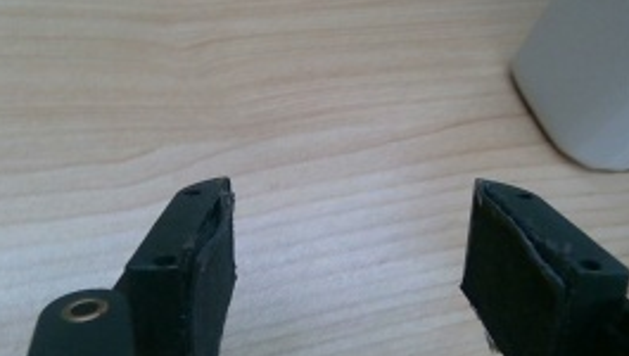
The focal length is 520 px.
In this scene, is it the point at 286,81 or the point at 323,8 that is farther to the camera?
the point at 323,8

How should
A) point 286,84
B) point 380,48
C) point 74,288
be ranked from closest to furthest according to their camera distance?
point 74,288 → point 286,84 → point 380,48

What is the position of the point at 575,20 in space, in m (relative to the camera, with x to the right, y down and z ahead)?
(0.095, -0.058, 0.191)

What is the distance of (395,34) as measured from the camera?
0.232 meters

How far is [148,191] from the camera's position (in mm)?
161

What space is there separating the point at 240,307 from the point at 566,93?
0.146 m

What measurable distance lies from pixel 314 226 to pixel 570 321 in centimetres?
10.2

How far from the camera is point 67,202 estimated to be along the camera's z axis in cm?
15.3

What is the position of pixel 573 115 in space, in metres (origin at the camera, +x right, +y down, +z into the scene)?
(0.098, -0.024, 0.198)

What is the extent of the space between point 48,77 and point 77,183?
47 mm

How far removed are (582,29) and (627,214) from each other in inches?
2.84

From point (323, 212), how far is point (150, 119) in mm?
68

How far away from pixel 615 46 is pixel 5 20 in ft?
0.713

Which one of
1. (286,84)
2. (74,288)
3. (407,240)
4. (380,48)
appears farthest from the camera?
(380,48)

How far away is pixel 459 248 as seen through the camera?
17.4cm

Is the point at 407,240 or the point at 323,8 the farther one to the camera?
the point at 323,8

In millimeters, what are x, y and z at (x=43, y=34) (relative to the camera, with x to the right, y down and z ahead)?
(-100, -53, 189)

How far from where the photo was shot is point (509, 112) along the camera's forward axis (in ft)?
0.715

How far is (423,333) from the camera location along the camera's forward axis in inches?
6.05

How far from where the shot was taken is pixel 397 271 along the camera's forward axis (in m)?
0.164

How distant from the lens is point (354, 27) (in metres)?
0.229

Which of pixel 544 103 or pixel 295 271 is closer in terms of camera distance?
pixel 295 271

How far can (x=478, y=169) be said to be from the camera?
196 mm
